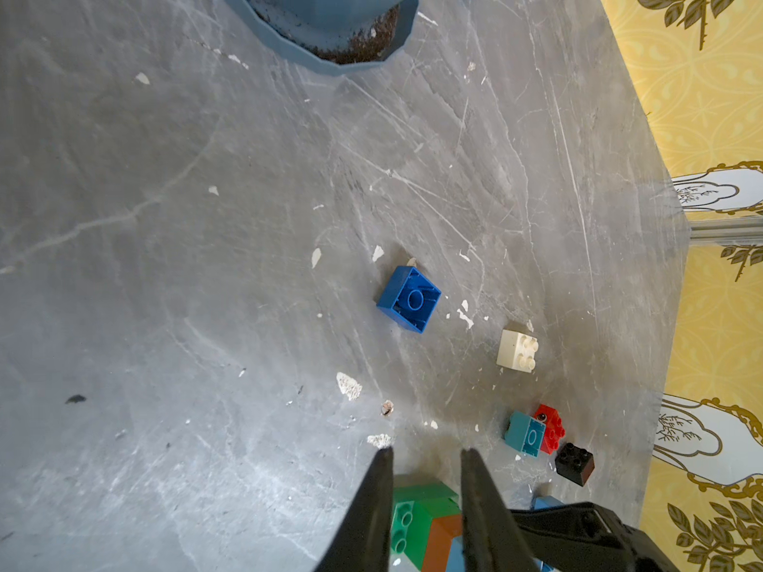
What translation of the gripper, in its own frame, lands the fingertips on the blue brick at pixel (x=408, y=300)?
Left: 0.9 centimeters; down: 2.4 centimeters; forward: 13.4 centimeters.
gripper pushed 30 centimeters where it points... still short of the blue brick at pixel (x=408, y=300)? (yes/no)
No.
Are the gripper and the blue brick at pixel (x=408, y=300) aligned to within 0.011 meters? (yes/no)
No.
